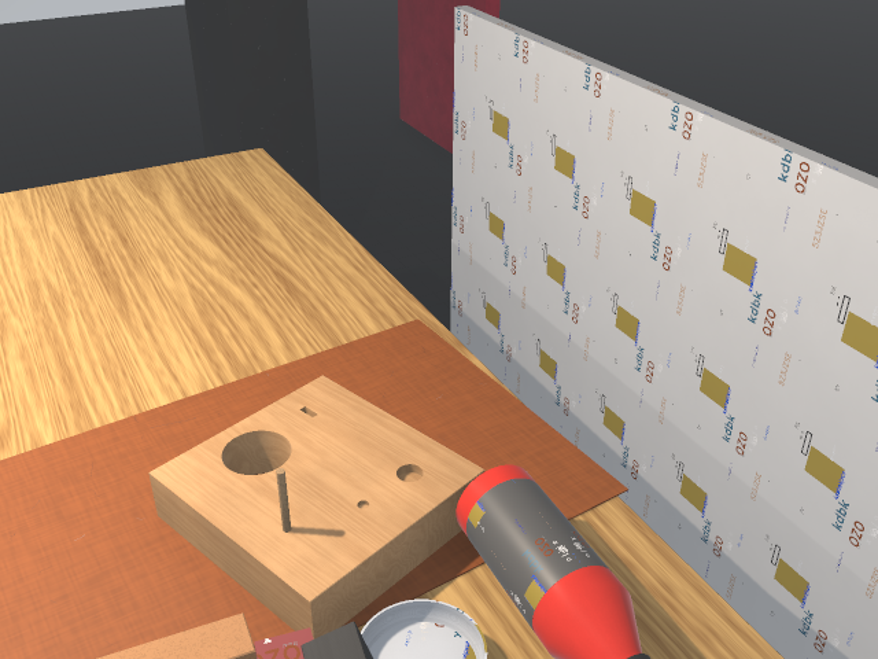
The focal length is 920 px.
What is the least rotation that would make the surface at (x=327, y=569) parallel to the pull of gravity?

90°

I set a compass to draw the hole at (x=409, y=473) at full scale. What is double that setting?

0.019 m

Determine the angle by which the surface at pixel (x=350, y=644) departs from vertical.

75°

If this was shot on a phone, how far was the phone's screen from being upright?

32°

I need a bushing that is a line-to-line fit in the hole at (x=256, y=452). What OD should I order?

0.049 m

